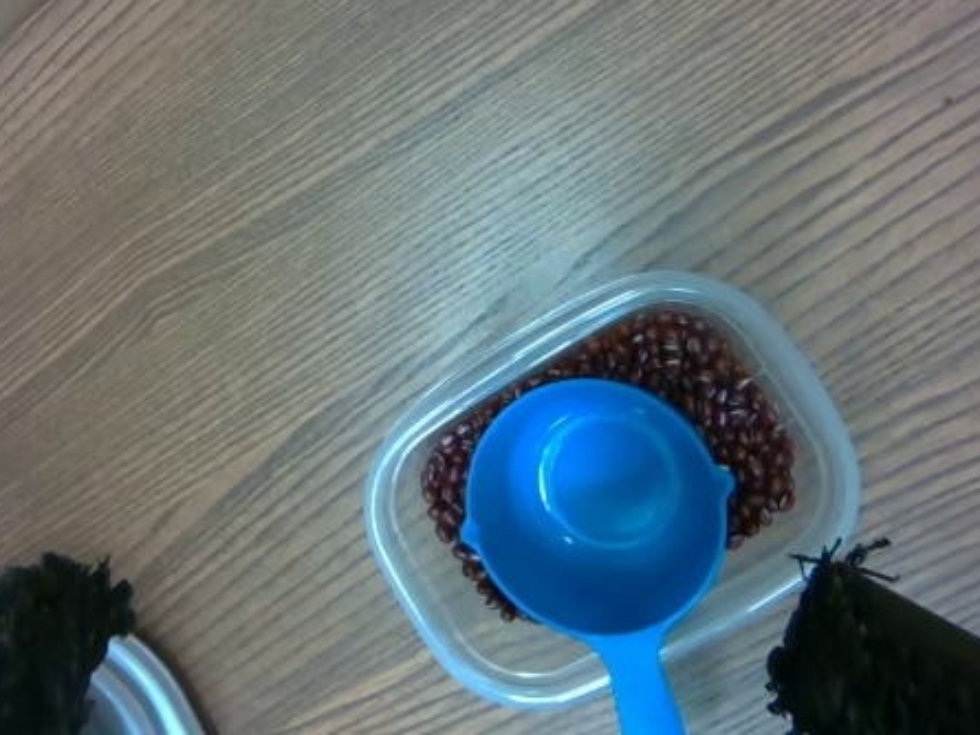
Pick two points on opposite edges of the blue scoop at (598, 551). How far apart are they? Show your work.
Actual size ~ 8.3 cm
Edges: (467, 521), (711, 578)
Size in pixels = sqrt((711 - 467)**2 + (578 - 521)**2) = 251 px
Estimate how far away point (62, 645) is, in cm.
8.4
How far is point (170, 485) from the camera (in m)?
0.353
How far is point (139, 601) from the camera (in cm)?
35.7
